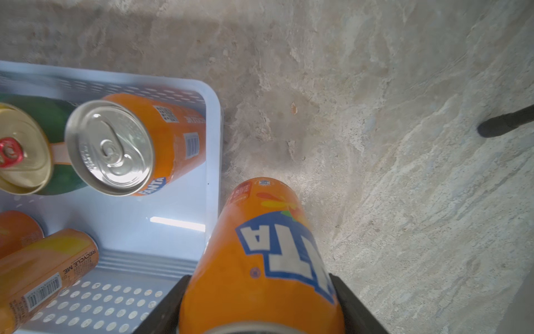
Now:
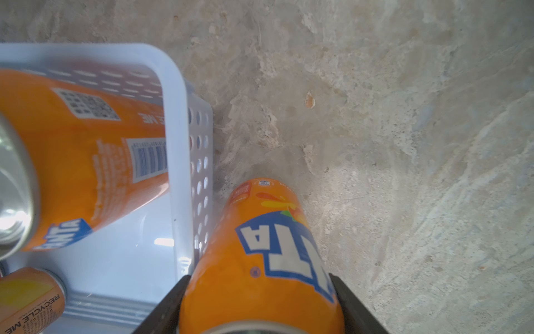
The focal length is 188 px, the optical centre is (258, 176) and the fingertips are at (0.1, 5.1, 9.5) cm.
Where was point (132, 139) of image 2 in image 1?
[185, 134]
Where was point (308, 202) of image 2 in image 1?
[290, 182]
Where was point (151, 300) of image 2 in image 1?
[170, 255]
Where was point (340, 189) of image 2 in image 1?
[313, 173]
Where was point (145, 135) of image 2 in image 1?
[189, 131]
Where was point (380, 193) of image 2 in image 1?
[339, 176]
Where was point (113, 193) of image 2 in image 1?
[178, 164]
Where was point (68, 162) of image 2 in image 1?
[165, 146]
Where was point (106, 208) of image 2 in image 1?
[174, 172]
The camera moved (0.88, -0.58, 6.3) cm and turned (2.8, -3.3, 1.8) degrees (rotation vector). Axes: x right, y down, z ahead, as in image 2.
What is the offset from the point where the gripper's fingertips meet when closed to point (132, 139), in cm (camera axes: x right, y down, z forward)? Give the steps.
In image 1: (185, 134)
Lens distortion: small
Without the rotation = (185, 134) rotated by (-2.8, 3.3, -1.8) degrees = (197, 146)
Parallax in x = 197 - 132 = 65 px
Pixels from centre = 197 - 258 = -61 px
Depth = (focal length * move right - pixels from centre * move ahead) / parallax = (188 * 0.88 - (-61) * 6.3) / 65 = (165.44 - (-384.3)) / 65 = 549.74 / 65 = 8.5 cm
Right of the camera = (x - centre x) * depth / focal length = (132 - 258) * 8.5 / 188 = -5.7 cm
Down from the camera = (y - centre y) * depth / focal length = (139 - 176) * 8.5 / 188 = -1.7 cm
From the fingertips = (right, down, depth) - fingertips = (-5.7, -1.7, 8.5) - (0.1, 5.1, 9.5) = (-5.8, -6.8, -1.0) cm
Between the fingers? no
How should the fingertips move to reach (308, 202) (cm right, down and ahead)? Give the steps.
In image 1: (290, 182)
Lens distortion: small, but non-square pixels can throw off triangulation
Estimated depth ~ 16.7 cm
Right of the camera ~ 4.5 cm
Down from the camera ~ 2.1 cm
From the fingertips = (right, down, depth) - fingertips = (4.5, 2.1, 16.7) - (0.1, 5.1, 9.5) = (4.4, -3.0, 7.2) cm
Between the fingers? no
